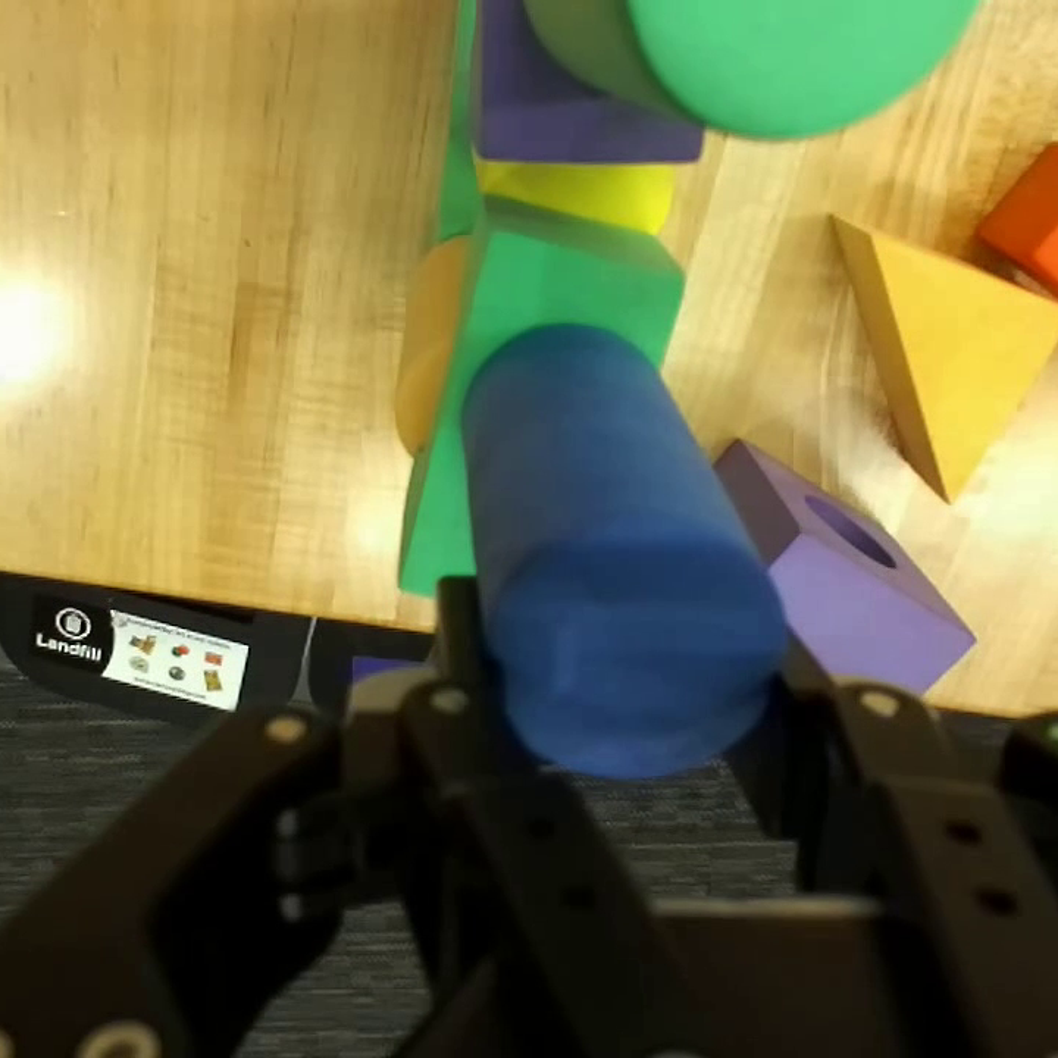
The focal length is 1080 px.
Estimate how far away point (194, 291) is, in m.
0.39
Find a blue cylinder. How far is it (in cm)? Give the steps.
Pixel: (637, 634)
Edge pixels: (479, 588), (736, 512)
Apparent size = √((736 − 479)² + (588 − 512)²) = 268 px
Real size ≈ 3.6 cm
Depth = focal length × real size ÷ apparent size = 1080 × 3.6 ÷ 268 = 14.5 cm
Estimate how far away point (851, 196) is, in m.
0.36
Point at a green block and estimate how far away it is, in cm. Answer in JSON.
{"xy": [565, 269], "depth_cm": 19.0}
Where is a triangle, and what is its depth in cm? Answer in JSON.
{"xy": [964, 332], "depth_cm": 34.4}
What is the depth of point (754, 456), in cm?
38.7
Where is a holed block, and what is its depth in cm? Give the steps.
Pixel: (872, 619)
Edge pixels: (725, 451), (930, 685)
Apparent size = √((930 − 725)² + (685 − 451)²) = 311 px
Real size ≈ 10.7 cm
Depth = focal length × real size ÷ apparent size = 1080 × 10.7 ÷ 311 = 37.2 cm
